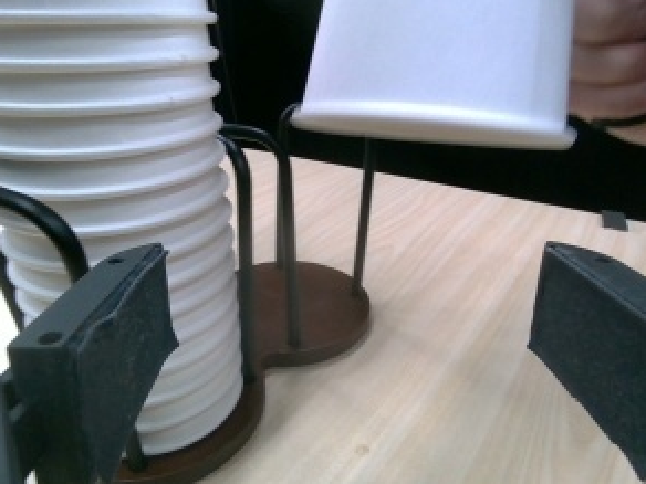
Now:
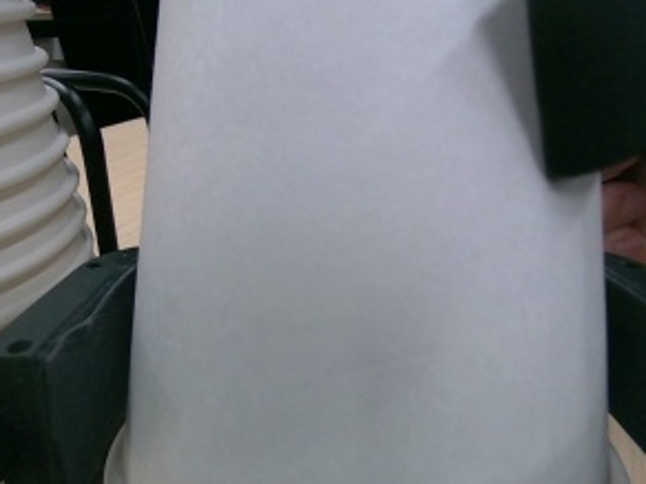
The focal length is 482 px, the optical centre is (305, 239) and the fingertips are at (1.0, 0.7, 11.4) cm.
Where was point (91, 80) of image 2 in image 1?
[240, 132]
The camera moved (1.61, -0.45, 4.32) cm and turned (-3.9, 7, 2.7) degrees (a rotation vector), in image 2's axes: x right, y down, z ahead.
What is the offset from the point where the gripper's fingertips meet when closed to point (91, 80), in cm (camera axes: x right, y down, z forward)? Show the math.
Match in image 1: (240, 132)
Lens distortion: small
Corrected for the turn = (240, 132) rotated by (3.9, -7, -2.7) degrees = (171, 99)
Shift in x = 171 - 91 = 80 px
Pixels from centre = 171 - 305 = -134 px
Depth = (focal length * move right - pixels from centre * move ahead) / shift = (482 * 1.61 - (-134) * 4.32) / 80 = (776.02 - (-578.88)) / 80 = 1354.9 / 80 = 16.9 cm
Right of the camera = (x - centre x) * depth / focal length = (91 - 305) * 16.9 / 482 = -7.5 cm
Down from the camera = (y - centre y) * depth / focal length = (80 - 239) * 16.9 / 482 = -5.6 cm
Offset = (right, down, depth) - fingertips = (-7.5, -5.6, 16.9) - (1.0, 0.7, 11.4) = (-8.5, -6.3, 5.5) cm
Between the fingers? no
